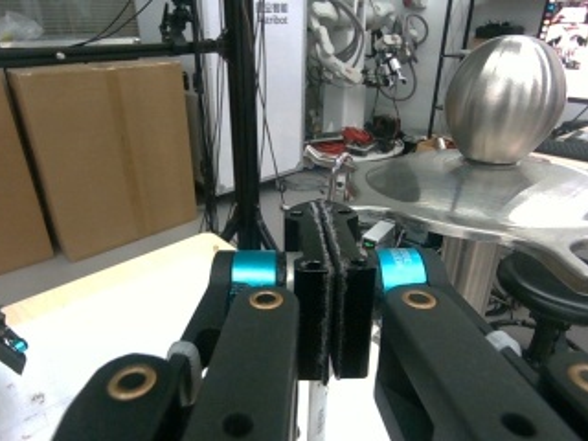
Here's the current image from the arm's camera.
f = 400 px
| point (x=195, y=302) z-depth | 68.2 cm |
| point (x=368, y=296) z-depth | 8.3 cm |
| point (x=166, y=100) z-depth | 203.1 cm |
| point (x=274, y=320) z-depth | 6.4 cm |
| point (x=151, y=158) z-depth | 207.2 cm |
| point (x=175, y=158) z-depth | 217.4 cm |
